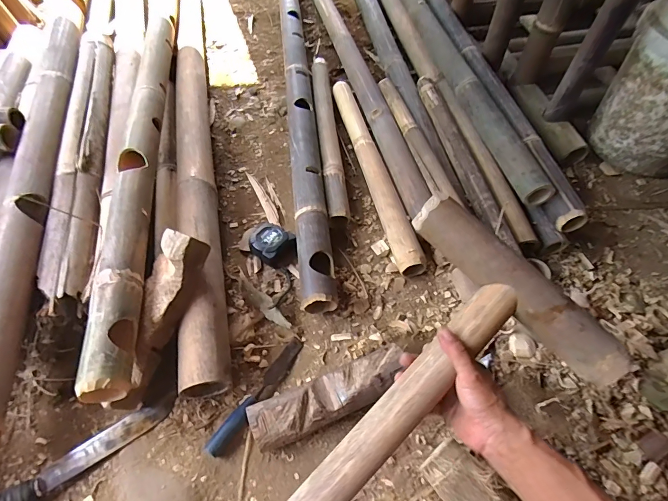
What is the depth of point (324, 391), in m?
0.588
